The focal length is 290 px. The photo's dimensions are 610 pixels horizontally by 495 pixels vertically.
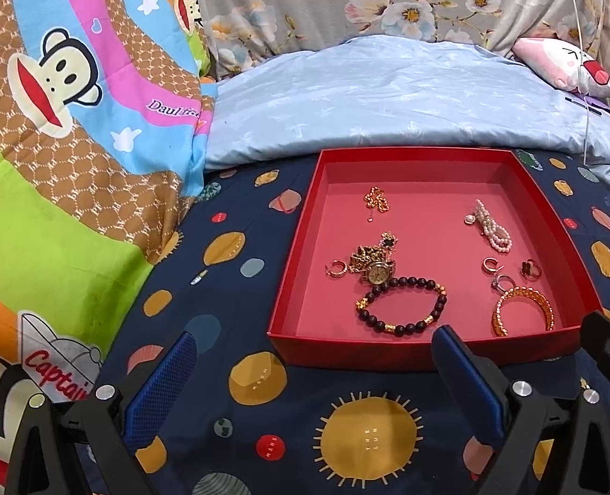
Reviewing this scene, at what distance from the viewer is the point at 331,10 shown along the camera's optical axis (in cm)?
80.5

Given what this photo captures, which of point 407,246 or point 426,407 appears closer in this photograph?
point 426,407

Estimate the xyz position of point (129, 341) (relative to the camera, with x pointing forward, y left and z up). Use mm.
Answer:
(236, 174, -94)

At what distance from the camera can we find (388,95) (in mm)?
499

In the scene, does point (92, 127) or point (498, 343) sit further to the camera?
point (92, 127)

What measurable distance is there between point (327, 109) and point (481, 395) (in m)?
0.501

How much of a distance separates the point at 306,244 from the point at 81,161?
0.328m

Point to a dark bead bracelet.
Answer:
(399, 304)

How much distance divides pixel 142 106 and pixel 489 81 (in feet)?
2.804

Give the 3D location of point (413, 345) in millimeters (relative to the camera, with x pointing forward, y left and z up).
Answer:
(152, -63, -57)

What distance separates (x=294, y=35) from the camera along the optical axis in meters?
0.902

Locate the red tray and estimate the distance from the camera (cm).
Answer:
(292,288), 21.5 cm

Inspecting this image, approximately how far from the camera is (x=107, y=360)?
22.2cm

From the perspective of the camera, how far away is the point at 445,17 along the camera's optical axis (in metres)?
0.749

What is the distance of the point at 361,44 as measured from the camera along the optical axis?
876mm

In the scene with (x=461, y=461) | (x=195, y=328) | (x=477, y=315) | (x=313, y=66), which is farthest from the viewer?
(x=313, y=66)

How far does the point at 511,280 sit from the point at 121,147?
0.544 m

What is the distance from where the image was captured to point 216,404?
7.27 inches

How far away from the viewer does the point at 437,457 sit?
132 millimetres
